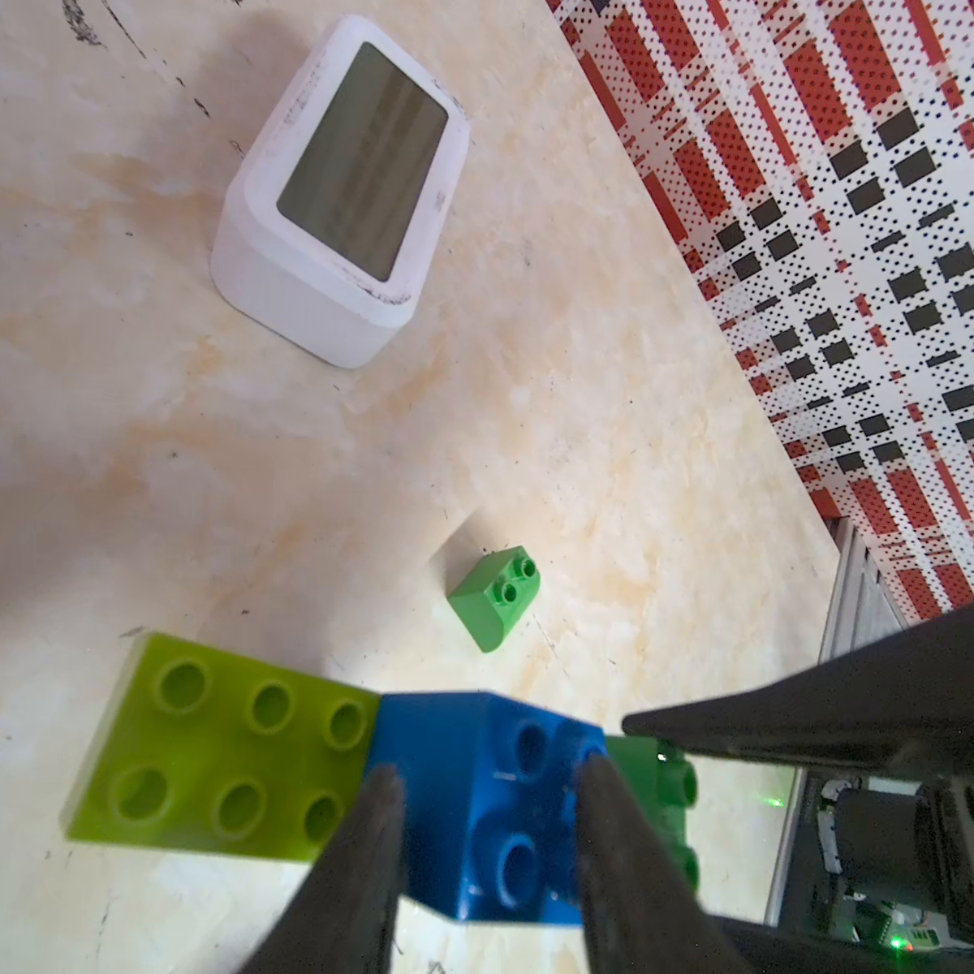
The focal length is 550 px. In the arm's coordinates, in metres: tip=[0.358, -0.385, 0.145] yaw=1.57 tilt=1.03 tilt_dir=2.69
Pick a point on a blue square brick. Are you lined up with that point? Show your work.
Blue square brick: at (483, 811)
Where the gripper would land if lowered vertically: (485, 791)
Offset right in the image ≈ -0.003 m
Offset up in the image ≈ -0.002 m
Image right, in the arm's axes = (cos(yaw), sin(yaw)) = (cos(1.57), sin(1.57)) = (0.001, 1.000)
Image up, in the arm's axes = (-sin(yaw), cos(yaw)) = (-1.000, 0.001)
Move = offset right × image right + offset up × image up = -0.003 × (0.001, 1.000) + (-0.002) × (-1.000, 0.001) = (0.002, -0.003) m
Goal = tip + move = (0.358, -0.385) + (0.002, -0.003) = (0.360, -0.388) m
Length of the move = √(0.002² + (-0.003)²) = 0.004 m
Lined up (within 0.02 m)? 0.004 < 0.02, so yes
